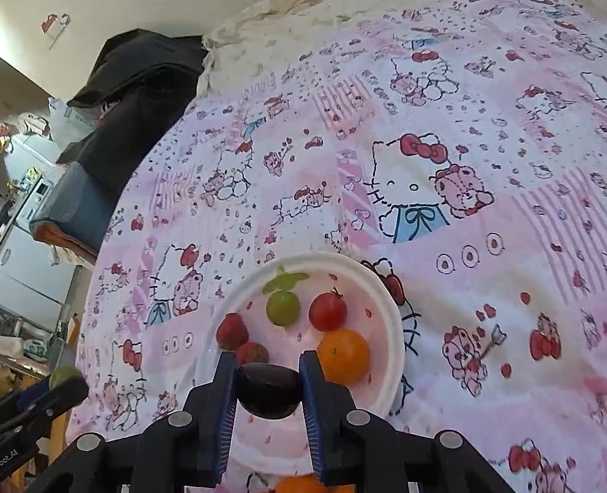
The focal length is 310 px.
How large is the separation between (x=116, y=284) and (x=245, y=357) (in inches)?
12.00

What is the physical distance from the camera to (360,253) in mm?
262

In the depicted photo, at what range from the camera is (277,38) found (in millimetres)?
846

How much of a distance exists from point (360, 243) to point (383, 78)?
11.06 inches

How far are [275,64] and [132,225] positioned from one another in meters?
0.562

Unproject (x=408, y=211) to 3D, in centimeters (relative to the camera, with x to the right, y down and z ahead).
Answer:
(9.5, -3.3, 26.8)

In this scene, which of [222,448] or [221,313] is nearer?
[222,448]

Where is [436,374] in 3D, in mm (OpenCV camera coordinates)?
(100, 90, 198)

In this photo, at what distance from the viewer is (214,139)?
57.9 centimetres

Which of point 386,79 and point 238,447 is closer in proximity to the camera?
point 238,447

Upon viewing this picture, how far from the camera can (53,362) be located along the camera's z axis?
1.168 meters

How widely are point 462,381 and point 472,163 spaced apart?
0.619 ft

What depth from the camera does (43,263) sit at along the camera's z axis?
75.99 inches

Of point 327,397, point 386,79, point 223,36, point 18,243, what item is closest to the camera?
point 327,397

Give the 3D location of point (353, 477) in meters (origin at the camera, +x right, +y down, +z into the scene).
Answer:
(0.014, 0.055, 0.059)

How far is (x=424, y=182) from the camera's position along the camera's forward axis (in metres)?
0.272

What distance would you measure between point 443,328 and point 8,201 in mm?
3335

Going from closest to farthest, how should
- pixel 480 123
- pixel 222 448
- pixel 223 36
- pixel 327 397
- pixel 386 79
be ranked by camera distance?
pixel 222 448 < pixel 327 397 < pixel 480 123 < pixel 386 79 < pixel 223 36

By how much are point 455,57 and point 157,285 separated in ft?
1.793

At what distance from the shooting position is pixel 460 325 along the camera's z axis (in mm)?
197

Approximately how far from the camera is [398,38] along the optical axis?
0.447m

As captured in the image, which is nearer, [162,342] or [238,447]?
[238,447]

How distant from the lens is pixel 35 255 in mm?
1876
